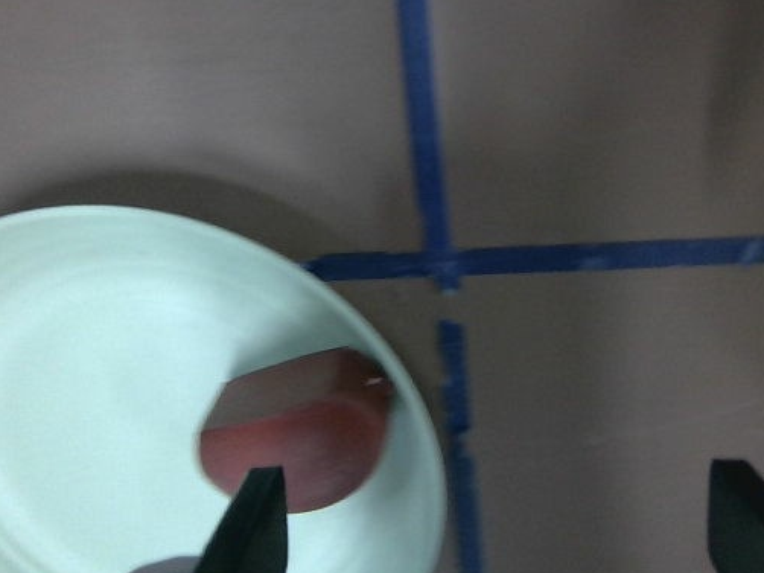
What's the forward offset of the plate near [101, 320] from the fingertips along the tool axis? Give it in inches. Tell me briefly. 3.3 in in the pointing direction.
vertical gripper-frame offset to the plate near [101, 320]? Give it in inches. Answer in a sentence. Go 0.7 in up.
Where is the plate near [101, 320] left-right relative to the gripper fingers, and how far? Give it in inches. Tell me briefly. Should be 5.1 in left.
